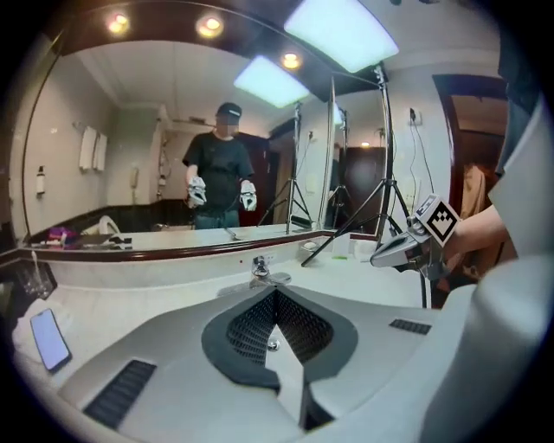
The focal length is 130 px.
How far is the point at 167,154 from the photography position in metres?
1.49

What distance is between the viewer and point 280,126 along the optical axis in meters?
1.64

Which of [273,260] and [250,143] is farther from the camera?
[250,143]

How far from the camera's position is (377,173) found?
2.435 feet

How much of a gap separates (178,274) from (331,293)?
514 millimetres

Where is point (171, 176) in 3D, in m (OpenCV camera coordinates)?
(-1.540, -0.672, 1.617)

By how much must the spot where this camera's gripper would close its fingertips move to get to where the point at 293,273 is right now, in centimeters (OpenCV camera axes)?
(7.3, 16.6, 39.8)

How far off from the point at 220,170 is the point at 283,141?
1.24 metres

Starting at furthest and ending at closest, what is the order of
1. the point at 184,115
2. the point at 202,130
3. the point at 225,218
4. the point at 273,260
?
the point at 202,130 → the point at 184,115 → the point at 225,218 → the point at 273,260

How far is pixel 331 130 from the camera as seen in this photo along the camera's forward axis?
0.85m

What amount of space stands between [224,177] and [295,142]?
0.60 meters

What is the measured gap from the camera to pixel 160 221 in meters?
1.63

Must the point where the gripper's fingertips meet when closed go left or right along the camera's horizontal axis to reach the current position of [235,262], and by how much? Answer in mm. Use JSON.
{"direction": "left", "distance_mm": 148}

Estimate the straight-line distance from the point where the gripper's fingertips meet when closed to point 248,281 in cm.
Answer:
37.1

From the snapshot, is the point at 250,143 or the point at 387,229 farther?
the point at 250,143

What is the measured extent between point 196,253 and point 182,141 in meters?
2.10

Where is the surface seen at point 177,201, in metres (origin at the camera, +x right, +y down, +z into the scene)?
(-1.505, -0.304, 1.765)

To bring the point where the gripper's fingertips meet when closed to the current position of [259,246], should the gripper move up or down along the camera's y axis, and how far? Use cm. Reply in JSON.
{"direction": "down", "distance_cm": 4.3}

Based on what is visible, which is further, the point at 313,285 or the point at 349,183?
the point at 349,183

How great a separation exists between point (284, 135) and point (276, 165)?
0.53m

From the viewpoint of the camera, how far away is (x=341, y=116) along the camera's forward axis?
776 mm

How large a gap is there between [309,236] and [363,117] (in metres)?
0.98

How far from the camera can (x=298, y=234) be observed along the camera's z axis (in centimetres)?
60.3

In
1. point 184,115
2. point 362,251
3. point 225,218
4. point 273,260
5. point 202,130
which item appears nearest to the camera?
point 273,260

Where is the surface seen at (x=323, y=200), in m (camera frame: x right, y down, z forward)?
(0.396, -0.163, 1.003)

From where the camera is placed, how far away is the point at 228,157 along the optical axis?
3.079 feet

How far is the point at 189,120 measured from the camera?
4.540 ft
